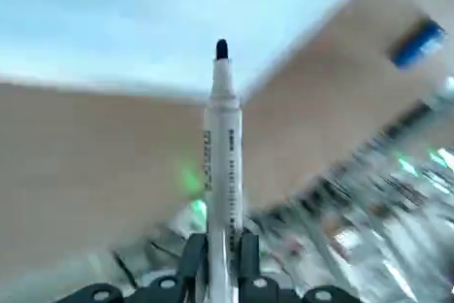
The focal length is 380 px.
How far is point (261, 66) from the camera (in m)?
0.555
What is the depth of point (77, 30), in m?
0.322
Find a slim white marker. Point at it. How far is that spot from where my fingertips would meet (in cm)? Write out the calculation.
Where the fingertips would meet: at (225, 253), depth ≈ 15.6 cm
Slim white marker: at (222, 112), depth ≈ 13.7 cm
Ahead = object depth − fingertip depth = 13.7 − 15.6 = -1.9 cm
Right of the fingertips ≈ 0.0 cm
Down from the fingertips ≈ -5.8 cm
Straight-line distance = √(ahead² + right² + down²) = √((-1.9)² + 0.0² + (-5.8)²) = 6.1 cm
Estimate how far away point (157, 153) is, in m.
0.628
